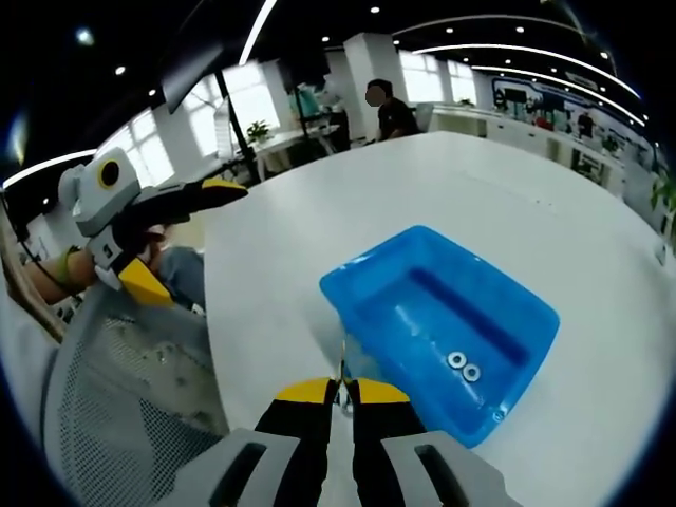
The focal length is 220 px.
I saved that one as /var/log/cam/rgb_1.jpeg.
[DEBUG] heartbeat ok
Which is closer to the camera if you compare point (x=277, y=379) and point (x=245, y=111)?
Point (x=277, y=379) sits closer.
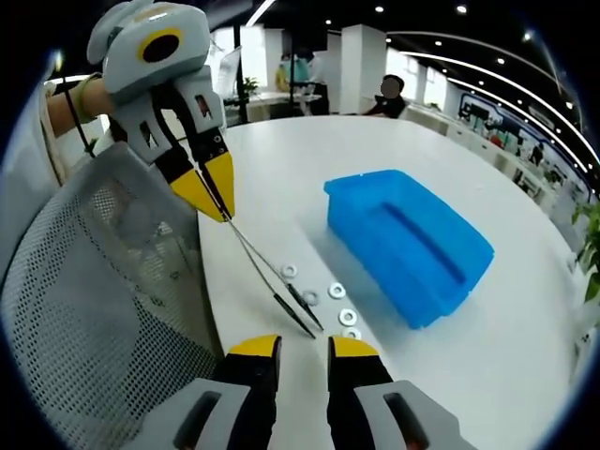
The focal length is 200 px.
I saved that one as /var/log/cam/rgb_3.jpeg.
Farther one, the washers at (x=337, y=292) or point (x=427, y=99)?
Farther: point (x=427, y=99)
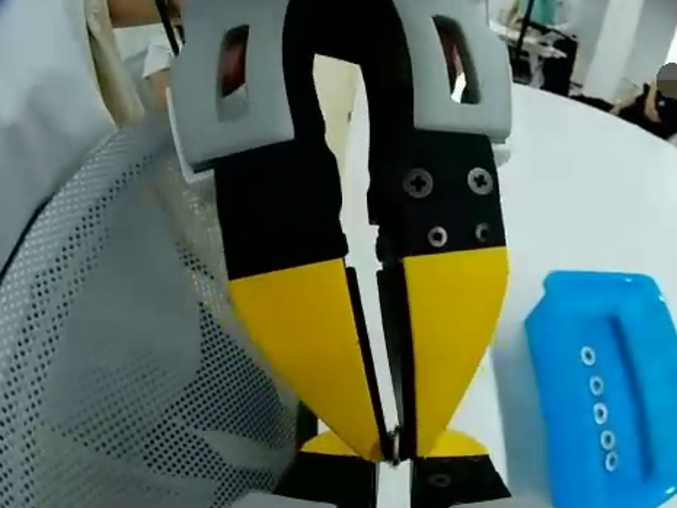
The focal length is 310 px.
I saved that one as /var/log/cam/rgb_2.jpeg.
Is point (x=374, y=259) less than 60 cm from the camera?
yes
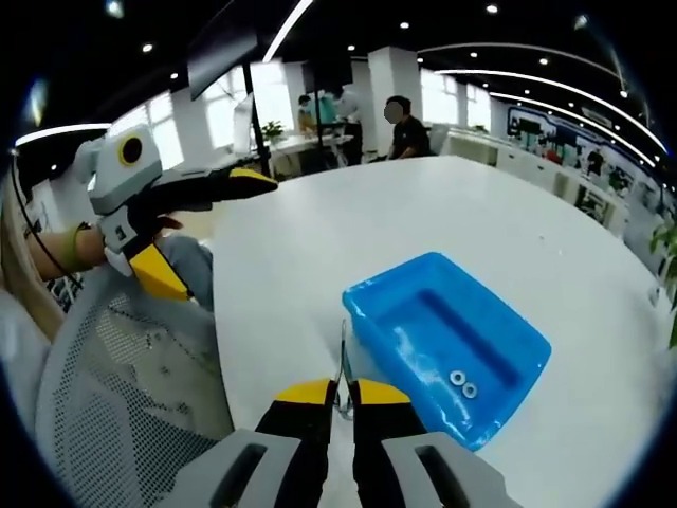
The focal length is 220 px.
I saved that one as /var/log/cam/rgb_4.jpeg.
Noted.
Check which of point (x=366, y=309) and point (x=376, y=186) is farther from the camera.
Point (x=376, y=186), by depth.
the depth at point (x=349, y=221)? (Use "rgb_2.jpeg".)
That's 27.0 cm.
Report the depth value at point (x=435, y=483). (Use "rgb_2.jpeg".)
5.8 cm, roughly.
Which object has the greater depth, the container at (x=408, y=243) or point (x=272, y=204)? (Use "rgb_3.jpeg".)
That would be point (x=272, y=204).
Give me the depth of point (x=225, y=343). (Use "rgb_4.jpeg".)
Maybe 22.3 cm.
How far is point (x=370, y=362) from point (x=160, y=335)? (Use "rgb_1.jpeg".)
It's about 23.3 cm.
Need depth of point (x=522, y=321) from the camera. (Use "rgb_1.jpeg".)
Roughly 13.5 cm from the viewpoint.
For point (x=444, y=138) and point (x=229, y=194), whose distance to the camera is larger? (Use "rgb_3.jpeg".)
That's point (x=444, y=138).
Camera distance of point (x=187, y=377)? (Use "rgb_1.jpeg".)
Roughly 18.6 cm from the viewpoint.
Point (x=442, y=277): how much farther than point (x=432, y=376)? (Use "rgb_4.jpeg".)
Point (x=442, y=277) sits 5.2 cm further back.
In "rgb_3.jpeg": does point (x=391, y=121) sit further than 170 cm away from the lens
no
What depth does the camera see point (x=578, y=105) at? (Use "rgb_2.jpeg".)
53.3 cm.
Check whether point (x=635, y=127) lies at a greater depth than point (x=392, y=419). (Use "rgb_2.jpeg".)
yes
